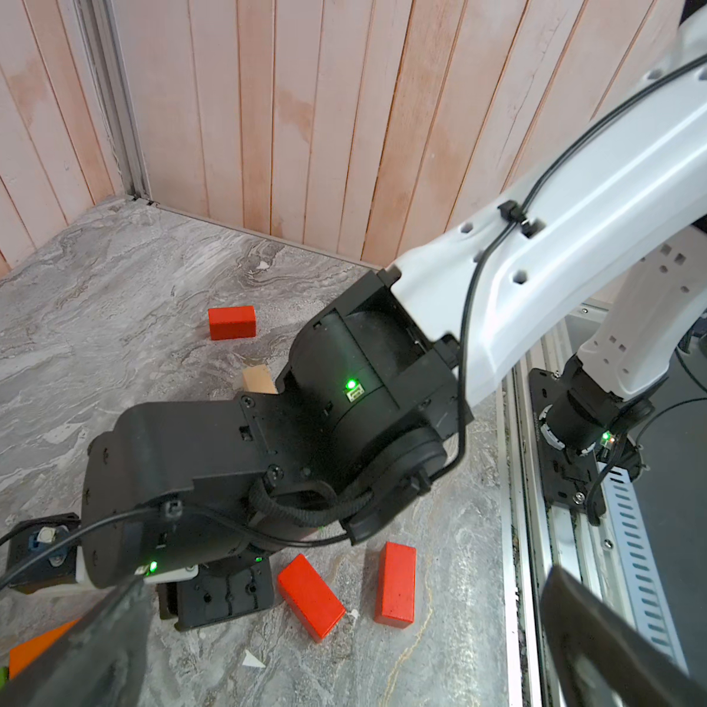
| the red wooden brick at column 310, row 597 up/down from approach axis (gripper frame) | 0.230m down |
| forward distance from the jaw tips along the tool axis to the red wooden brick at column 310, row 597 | 0.152m |
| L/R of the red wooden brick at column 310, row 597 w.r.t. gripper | Left |
